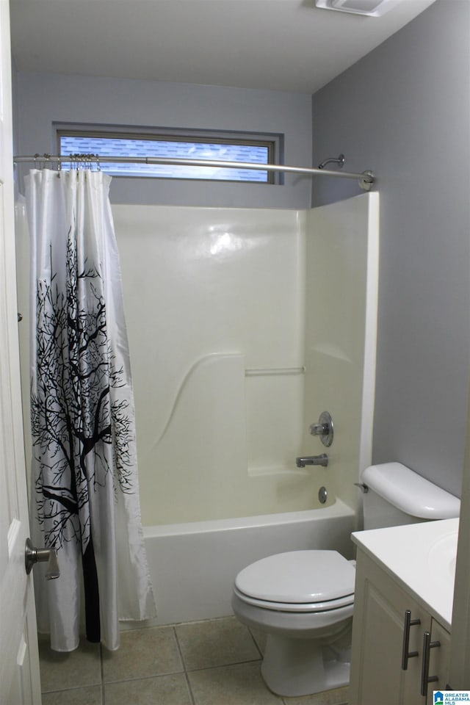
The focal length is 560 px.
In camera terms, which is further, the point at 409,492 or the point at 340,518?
the point at 340,518

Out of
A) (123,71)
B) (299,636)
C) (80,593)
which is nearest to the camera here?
(299,636)

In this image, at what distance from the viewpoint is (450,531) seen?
59.2 inches

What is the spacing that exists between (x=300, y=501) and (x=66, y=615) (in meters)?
1.29

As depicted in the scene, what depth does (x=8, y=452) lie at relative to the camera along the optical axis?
1.01 meters

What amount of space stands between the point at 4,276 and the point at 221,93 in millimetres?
2185

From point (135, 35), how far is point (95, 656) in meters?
2.41

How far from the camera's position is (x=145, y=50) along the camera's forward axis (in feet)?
7.66

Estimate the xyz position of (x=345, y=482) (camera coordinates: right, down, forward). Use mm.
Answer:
(495, 580, 2490)

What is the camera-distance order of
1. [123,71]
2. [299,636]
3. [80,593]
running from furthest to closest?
[123,71]
[80,593]
[299,636]

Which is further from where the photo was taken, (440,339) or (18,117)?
(18,117)

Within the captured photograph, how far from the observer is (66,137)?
2771 mm

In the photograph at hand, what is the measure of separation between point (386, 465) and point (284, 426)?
0.93 meters

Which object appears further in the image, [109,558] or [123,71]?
[123,71]

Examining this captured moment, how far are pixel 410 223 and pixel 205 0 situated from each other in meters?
1.06

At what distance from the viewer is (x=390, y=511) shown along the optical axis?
1.94 m

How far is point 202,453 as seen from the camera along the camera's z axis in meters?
2.86

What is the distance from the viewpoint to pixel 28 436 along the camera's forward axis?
2.03 metres

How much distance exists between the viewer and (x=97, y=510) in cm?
210

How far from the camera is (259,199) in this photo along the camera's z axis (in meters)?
2.95

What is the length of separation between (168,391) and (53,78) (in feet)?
5.25

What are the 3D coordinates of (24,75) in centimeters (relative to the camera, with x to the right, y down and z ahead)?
(-98, -129, 259)

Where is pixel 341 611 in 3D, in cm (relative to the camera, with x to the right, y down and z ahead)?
(35, 84, 182)
